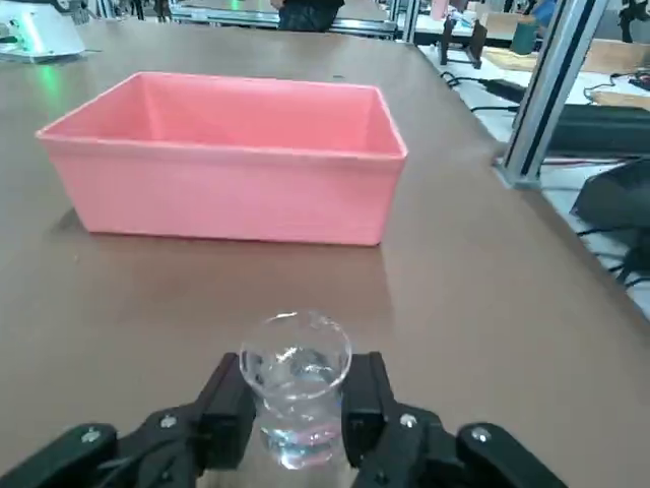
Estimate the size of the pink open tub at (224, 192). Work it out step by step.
Real size ≈ 30.4 cm
Edges: (46, 148), (402, 167)
Size in the image = √((402 − 46)² + (167 − 148)²) = 357 px
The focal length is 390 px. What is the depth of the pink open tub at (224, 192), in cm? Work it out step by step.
Depth = focal length × real size ÷ size in the image = 390 × 30.4 ÷ 357 = 33.2 cm
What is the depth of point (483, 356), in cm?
30.2
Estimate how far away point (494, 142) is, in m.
0.690
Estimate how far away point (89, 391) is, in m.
0.255
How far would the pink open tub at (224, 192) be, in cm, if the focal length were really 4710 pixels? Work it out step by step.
Depth = focal length × real size ÷ size in the image = 4710 × 30.4 ÷ 357 = 401.1 cm
